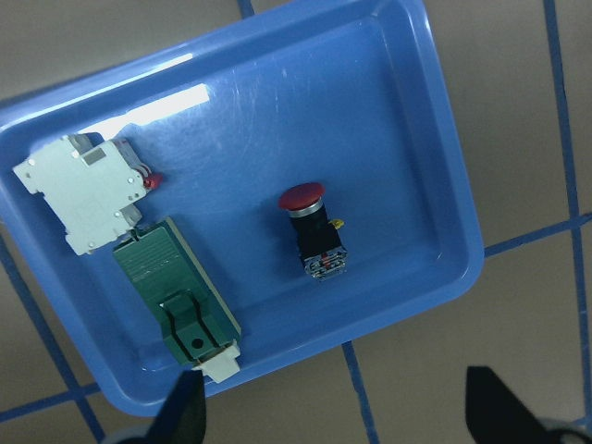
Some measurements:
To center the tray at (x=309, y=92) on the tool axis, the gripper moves 0.5 centimeters to the left and 14.0 centimeters up.
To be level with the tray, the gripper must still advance 19.3 centimeters.
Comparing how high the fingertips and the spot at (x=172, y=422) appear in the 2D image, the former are higher.
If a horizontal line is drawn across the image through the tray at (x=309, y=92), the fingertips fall below it.
